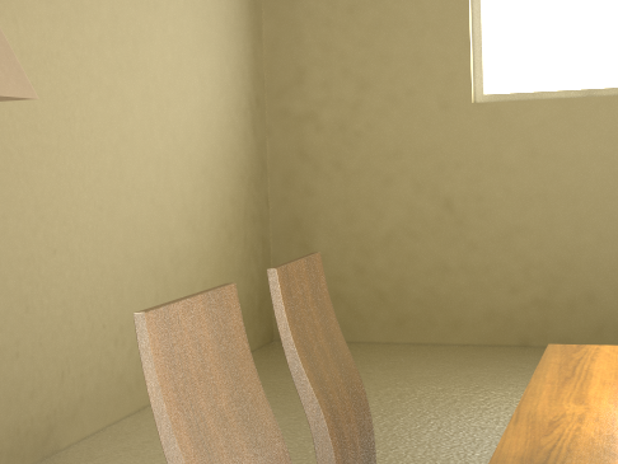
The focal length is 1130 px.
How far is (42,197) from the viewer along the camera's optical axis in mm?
4675

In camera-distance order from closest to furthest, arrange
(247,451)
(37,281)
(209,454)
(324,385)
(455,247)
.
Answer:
(209,454) < (247,451) < (324,385) < (37,281) < (455,247)

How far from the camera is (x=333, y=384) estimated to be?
2189 millimetres

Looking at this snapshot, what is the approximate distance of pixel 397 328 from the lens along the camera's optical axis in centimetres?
739

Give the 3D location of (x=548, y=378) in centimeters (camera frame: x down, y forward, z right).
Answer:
(27, 215, 44)

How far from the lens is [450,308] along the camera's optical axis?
7.28m

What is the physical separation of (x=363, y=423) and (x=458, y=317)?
503 cm

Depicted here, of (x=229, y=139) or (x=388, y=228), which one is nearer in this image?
(x=229, y=139)

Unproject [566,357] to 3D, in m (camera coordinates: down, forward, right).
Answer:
(0.26, 2.36, 0.52)

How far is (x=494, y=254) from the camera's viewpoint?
283 inches

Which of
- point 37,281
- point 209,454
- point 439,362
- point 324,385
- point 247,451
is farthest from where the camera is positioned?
point 439,362

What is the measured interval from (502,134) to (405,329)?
1400mm

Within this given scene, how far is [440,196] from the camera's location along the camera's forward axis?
725cm

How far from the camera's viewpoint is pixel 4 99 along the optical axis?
360 cm

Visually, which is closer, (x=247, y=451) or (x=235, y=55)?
(x=247, y=451)

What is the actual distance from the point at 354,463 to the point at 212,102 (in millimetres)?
4610

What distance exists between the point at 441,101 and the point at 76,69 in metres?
2.92

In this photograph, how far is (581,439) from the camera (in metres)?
1.69

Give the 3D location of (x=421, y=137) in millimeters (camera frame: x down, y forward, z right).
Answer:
(-603, 7252, 716)

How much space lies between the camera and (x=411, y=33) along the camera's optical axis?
7.22 meters

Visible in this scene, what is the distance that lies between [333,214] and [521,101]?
55.2 inches

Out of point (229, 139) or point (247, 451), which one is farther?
point (229, 139)

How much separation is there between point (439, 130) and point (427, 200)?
45 centimetres
